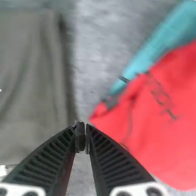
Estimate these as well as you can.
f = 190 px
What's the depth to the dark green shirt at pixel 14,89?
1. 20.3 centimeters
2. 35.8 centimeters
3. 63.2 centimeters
1
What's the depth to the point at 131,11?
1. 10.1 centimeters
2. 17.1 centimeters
2
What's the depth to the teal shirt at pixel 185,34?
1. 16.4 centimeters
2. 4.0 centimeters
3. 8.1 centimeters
1
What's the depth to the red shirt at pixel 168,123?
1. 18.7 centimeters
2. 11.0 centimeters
1
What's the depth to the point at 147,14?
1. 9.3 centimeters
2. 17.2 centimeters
2
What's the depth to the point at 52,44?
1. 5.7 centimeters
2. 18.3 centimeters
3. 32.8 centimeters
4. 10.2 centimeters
2
